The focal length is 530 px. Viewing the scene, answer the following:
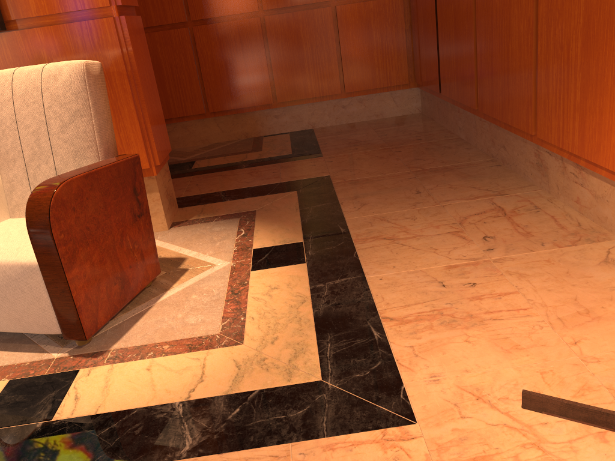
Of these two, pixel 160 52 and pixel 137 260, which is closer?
pixel 137 260

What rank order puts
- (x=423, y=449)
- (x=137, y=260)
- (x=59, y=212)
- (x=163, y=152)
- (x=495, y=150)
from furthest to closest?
(x=495, y=150)
(x=163, y=152)
(x=137, y=260)
(x=59, y=212)
(x=423, y=449)

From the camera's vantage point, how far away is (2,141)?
220 centimetres

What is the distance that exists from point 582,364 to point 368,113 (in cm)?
377

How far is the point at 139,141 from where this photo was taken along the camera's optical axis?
273cm

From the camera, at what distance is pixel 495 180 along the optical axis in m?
2.98

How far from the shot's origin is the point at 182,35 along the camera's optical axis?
4.63 metres

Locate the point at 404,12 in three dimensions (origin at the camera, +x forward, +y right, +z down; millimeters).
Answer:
(4698, 856, -1739)

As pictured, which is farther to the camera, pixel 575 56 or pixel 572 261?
pixel 575 56

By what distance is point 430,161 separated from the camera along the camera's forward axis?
138 inches

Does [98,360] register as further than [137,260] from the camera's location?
No

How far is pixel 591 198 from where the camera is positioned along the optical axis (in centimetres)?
231

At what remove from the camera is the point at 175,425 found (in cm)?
147

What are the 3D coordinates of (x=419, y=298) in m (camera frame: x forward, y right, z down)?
(1.92, 0.40, 0.32)

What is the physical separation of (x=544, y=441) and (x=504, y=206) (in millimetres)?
1535

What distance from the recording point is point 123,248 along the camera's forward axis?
82.0 inches

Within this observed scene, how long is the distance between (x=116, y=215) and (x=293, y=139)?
278cm

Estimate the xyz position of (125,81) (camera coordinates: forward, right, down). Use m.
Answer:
(2.63, -0.90, -0.63)

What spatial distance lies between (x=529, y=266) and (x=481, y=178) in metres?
1.10

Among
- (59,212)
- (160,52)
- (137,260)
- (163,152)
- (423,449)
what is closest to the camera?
(423,449)

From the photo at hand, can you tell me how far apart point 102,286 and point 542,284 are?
1.59m

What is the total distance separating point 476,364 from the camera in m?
1.54

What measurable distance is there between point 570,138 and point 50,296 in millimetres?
2172
